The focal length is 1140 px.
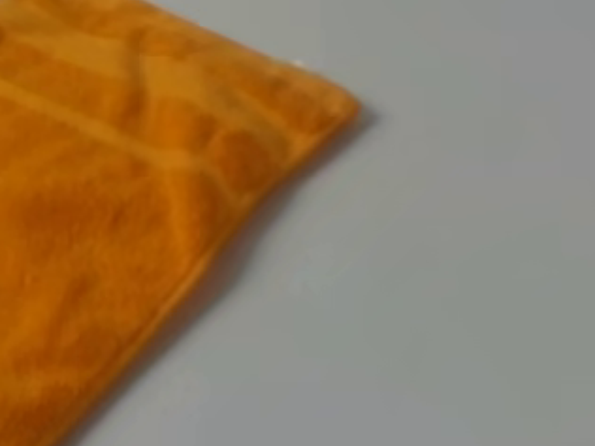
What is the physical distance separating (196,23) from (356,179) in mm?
151

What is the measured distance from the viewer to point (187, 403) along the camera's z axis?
445 millimetres

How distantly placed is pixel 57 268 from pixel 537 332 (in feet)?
0.669

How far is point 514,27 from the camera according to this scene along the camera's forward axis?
2.003 feet

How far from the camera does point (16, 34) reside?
0.616 m

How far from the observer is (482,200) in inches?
20.43

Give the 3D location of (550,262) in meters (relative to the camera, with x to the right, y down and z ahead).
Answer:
(0.109, 0.017, 0.491)

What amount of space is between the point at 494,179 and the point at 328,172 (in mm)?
77

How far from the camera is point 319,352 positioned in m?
0.460

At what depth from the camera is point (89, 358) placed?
45.8cm

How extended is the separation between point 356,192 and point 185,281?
9.3cm

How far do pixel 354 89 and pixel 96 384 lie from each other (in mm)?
212

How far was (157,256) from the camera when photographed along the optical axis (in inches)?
19.51

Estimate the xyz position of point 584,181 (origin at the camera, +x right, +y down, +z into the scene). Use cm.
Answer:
(13.2, -1.9, 52.6)

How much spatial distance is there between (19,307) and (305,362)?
0.122 m

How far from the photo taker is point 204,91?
22.44 inches

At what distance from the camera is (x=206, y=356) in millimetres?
461

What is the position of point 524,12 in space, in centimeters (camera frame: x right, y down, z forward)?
(12.2, -11.3, 62.0)
